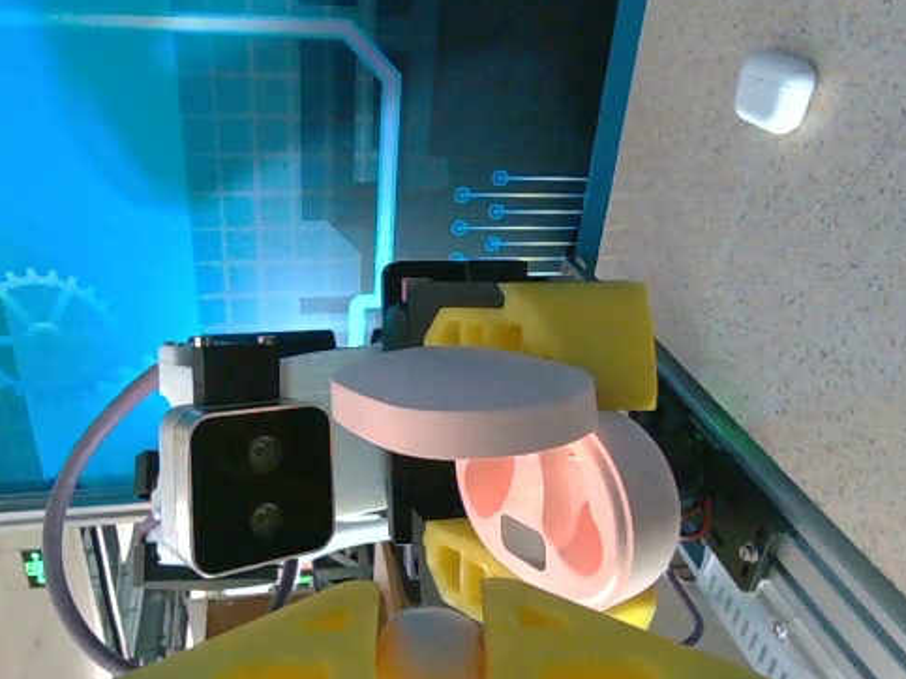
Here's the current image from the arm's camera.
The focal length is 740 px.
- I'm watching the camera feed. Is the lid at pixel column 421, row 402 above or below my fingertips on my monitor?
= above
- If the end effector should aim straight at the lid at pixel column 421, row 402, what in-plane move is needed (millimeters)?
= left: 2 and up: 11
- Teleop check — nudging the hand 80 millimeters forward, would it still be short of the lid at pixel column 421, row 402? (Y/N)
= N
